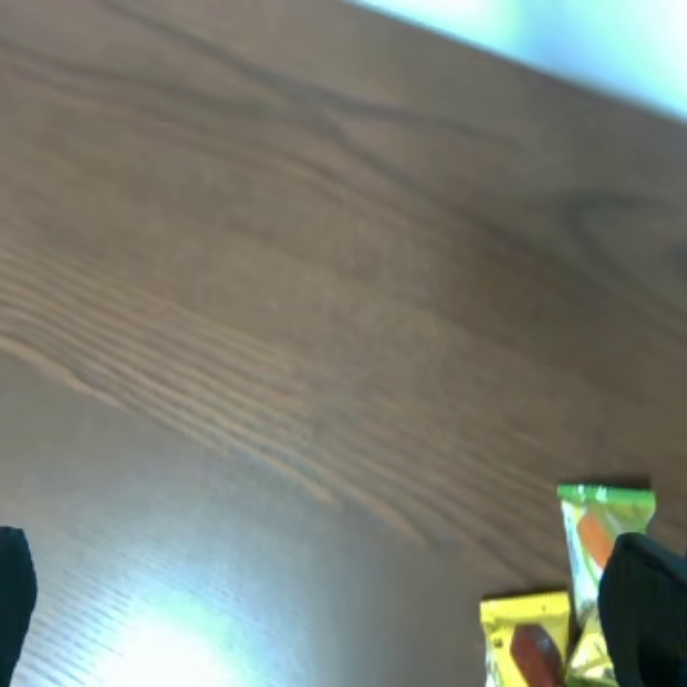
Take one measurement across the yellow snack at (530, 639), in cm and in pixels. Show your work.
Physical size ≈ 4.8 cm
Edge pixels: (485, 639), (567, 639)
Size in pixels = 567 - 485 = 82 px
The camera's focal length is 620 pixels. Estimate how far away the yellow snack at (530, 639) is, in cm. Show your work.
Depth = focal length × physical size / size in pixels = 620 × 4.8 / 82 = 36.3 cm
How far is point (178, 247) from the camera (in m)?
0.445
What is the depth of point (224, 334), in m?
0.432
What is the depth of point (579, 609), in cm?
38.4
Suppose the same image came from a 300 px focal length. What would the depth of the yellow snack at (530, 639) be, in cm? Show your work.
Depth = focal length × physical size / size in pixels = 300 × 4.8 / 82 = 17.6 cm
